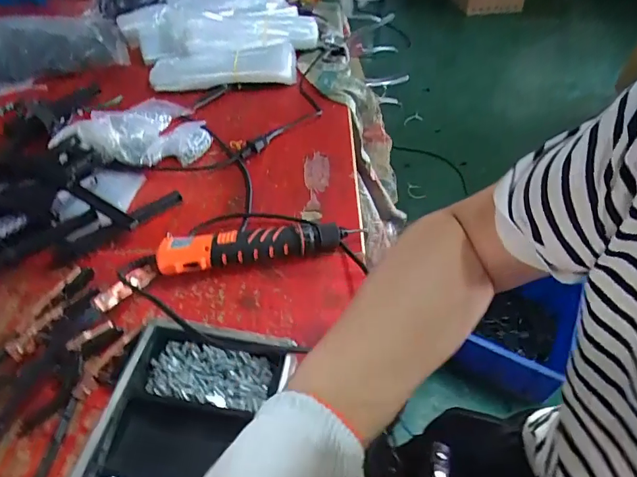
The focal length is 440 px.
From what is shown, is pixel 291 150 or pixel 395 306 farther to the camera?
pixel 291 150

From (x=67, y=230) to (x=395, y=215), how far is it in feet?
2.842

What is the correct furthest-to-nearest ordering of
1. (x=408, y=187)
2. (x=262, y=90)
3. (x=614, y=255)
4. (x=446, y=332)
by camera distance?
(x=408, y=187), (x=262, y=90), (x=446, y=332), (x=614, y=255)

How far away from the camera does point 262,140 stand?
0.713m

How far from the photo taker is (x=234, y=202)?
0.655 meters

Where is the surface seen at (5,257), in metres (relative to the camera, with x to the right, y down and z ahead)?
(-0.381, 0.023, 0.541)

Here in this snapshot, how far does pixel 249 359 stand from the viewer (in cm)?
45.1

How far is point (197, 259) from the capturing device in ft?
1.719

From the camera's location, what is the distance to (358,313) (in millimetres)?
322

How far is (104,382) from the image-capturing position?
1.478 ft

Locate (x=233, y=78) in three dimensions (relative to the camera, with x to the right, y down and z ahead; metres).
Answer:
(-0.164, -0.311, 0.863)

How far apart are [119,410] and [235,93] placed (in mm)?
601

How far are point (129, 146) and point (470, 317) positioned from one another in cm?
54.7

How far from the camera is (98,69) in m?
0.874

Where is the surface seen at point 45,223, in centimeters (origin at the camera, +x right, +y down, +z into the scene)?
(-35.2, -1.9, 57.3)

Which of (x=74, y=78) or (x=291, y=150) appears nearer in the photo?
(x=291, y=150)

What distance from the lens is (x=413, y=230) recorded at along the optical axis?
38.2 cm

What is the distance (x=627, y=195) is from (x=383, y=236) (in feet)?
2.869

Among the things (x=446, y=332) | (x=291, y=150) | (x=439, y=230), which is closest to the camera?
(x=446, y=332)

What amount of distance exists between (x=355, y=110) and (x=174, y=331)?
0.573 meters

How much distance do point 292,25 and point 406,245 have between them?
2.154 ft

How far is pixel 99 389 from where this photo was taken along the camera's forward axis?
1.467 ft

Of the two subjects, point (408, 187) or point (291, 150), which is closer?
point (291, 150)
